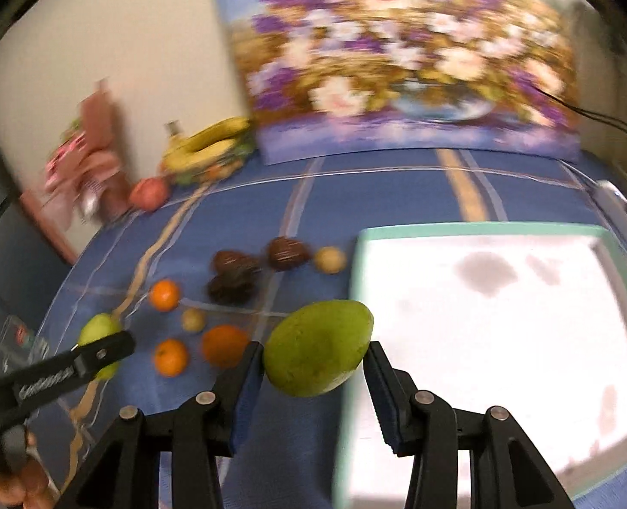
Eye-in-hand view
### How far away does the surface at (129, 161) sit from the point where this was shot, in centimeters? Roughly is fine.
roughly 58 cm

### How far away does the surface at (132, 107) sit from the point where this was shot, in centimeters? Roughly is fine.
roughly 46 cm

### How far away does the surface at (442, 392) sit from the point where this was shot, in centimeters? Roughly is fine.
roughly 14 cm

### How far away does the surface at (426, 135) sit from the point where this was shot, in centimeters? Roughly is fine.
roughly 35 cm

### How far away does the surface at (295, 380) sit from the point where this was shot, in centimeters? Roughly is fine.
roughly 10 cm

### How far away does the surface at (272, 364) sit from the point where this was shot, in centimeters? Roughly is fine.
roughly 10 cm

